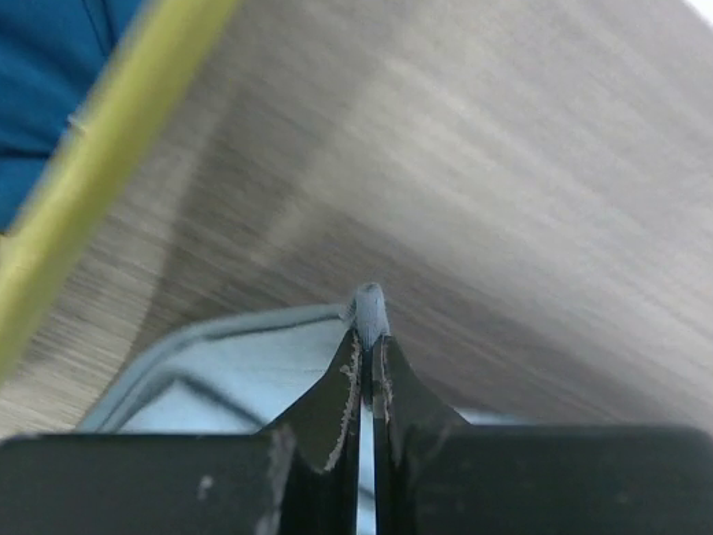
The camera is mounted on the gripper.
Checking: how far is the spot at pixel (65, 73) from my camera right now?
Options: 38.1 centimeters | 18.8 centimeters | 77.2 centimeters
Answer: 18.8 centimeters
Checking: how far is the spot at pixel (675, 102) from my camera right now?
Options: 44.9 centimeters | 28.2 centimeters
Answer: 28.2 centimeters
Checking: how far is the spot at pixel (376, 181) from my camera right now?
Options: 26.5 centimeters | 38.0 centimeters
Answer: 26.5 centimeters
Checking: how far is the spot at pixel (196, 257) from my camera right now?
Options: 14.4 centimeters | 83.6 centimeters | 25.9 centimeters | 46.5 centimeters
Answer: 25.9 centimeters
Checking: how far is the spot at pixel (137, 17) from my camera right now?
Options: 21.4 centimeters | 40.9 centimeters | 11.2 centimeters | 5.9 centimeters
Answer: 21.4 centimeters
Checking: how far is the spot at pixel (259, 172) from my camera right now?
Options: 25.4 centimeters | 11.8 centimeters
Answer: 25.4 centimeters
